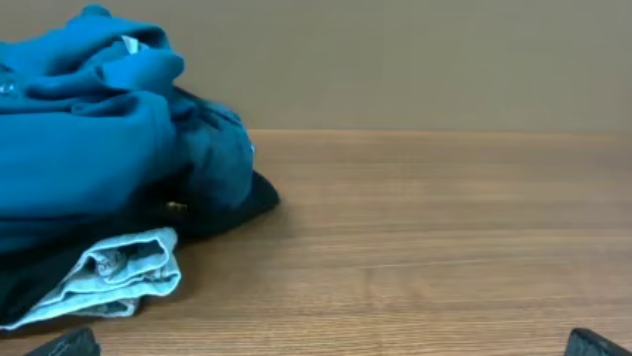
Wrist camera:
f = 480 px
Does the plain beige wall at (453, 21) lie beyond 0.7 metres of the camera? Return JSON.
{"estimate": false}
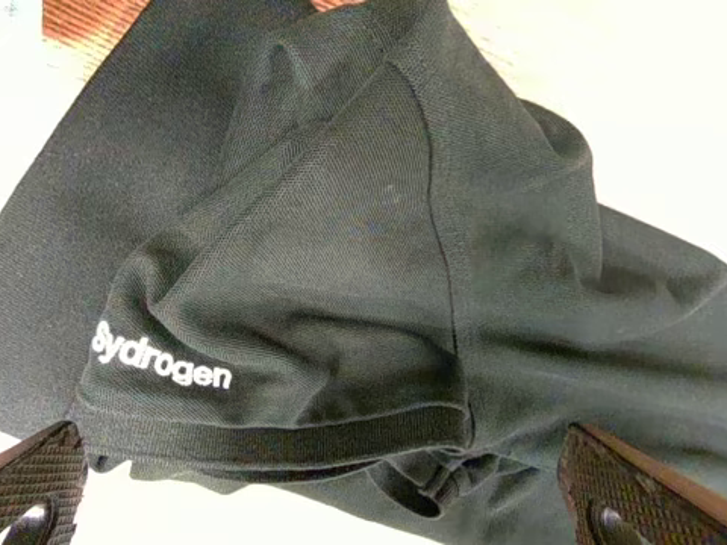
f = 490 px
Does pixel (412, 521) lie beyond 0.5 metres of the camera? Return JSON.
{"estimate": false}
